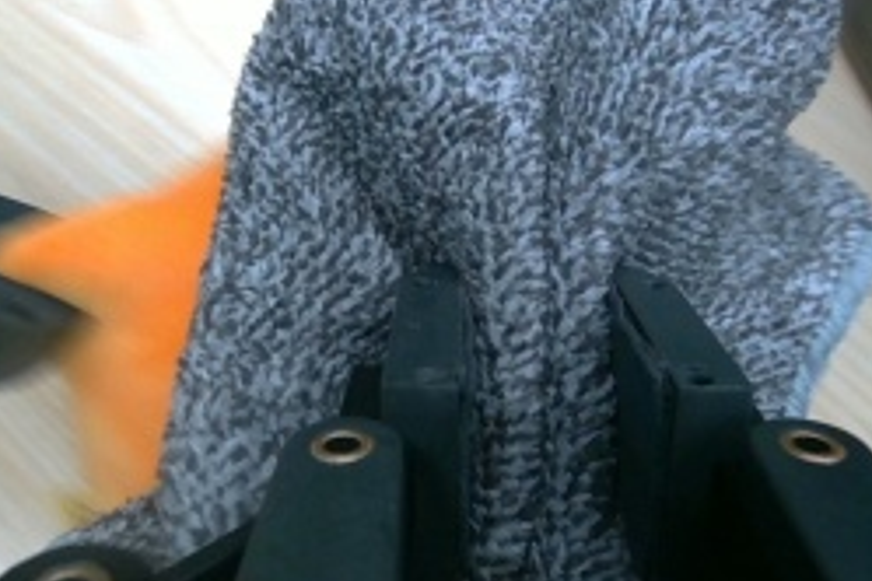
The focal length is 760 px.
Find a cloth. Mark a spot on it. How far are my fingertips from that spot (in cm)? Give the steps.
Where the fingertips would meet: pixel (524, 320), depth ≈ 11.2 cm
Cloth: pixel (562, 85), depth ≈ 9.9 cm
Forward = object depth - fingertip depth = 9.9 - 11.2 = -1.3 cm
Right of the fingertips ≈ 0.4 cm
Down from the fingertips ≈ -3.1 cm
Straight-line distance = √(forward² + right² + down²) = √((-1.3)² + 0.4² + (-3.1)²) = 3.4 cm
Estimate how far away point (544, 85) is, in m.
0.097
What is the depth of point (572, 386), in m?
0.091
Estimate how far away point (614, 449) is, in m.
0.089
